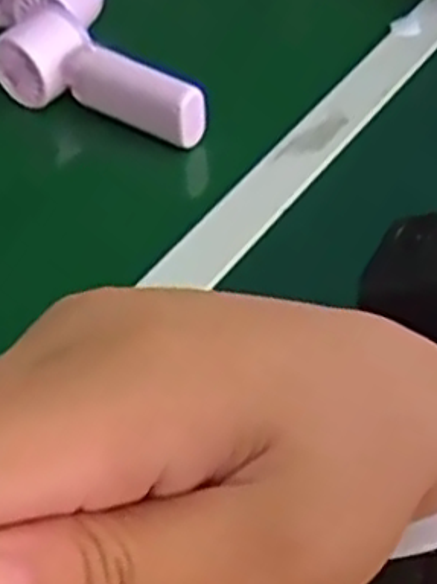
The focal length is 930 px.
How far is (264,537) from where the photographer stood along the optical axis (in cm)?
14.0

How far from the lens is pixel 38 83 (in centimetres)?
69.8

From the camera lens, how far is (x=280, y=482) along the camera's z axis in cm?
14.0

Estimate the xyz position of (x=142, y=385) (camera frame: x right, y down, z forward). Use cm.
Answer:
(-1.1, 1.4, 13.9)

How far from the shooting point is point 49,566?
13.2 centimetres

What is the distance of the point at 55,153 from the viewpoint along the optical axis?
72.3 cm

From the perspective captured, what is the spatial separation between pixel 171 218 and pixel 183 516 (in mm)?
561

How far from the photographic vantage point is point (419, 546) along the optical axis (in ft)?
0.712

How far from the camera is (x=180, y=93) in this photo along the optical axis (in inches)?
25.26

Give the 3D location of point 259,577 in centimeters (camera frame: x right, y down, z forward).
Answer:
(0.6, 4.4, 14.1)

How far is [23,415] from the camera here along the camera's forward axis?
5.28 inches

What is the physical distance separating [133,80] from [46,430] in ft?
1.814

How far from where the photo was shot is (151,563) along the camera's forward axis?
0.136 metres

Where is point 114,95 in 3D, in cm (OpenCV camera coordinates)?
(-7.2, -13.5, 67.4)
